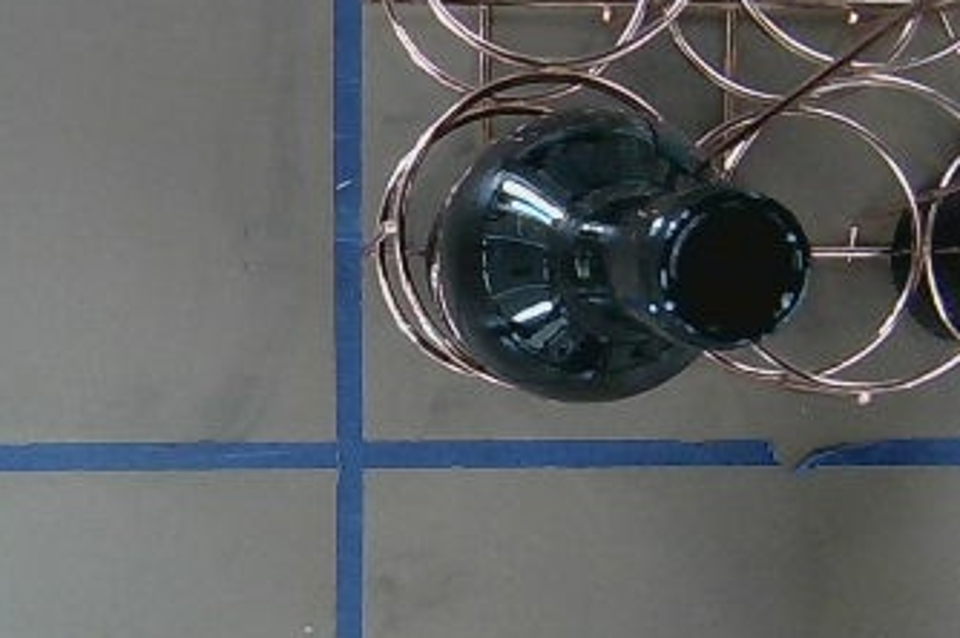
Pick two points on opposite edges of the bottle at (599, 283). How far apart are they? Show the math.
Actual size ≈ 6.8 cm
Opposite edges: (529, 388), (692, 147)
Size in pixels = √((692 - 529)² + (388 - 147)²) = 291 px
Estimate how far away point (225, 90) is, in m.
0.472
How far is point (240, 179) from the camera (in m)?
0.473
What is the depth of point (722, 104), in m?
0.476
